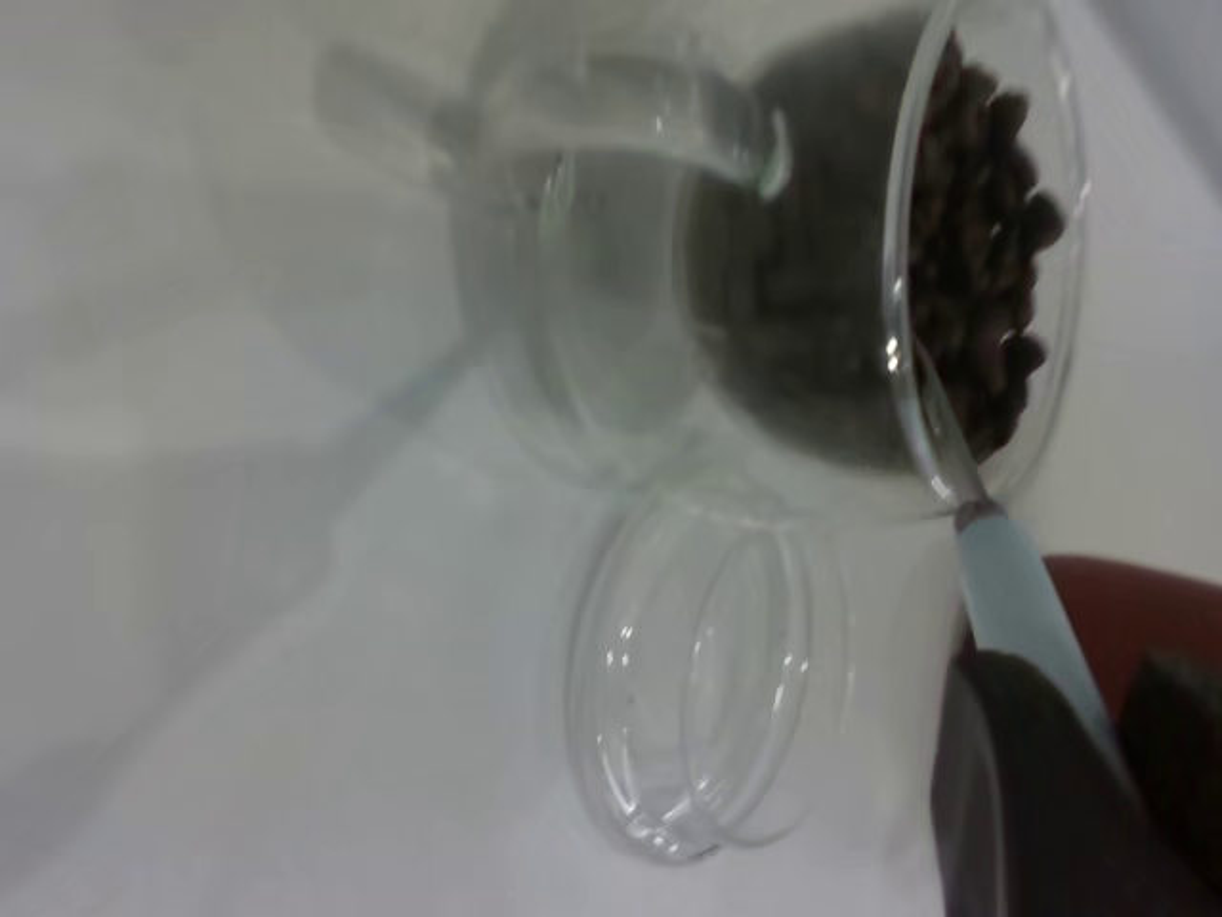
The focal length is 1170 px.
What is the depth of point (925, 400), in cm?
19.5
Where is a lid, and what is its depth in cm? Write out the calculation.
Position in the image: (707, 667)
Edges: (682, 859), (731, 496)
Span in the image = sqrt((731 - 682)^2 + (859 - 496)^2) = 366 px
True span ≈ 8.8 cm
Distance = focal length * true span / span in the image = 1170 * 8.8 / 366 = 28.1 cm
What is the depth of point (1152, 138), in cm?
54.1
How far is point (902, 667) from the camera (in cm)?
37.1
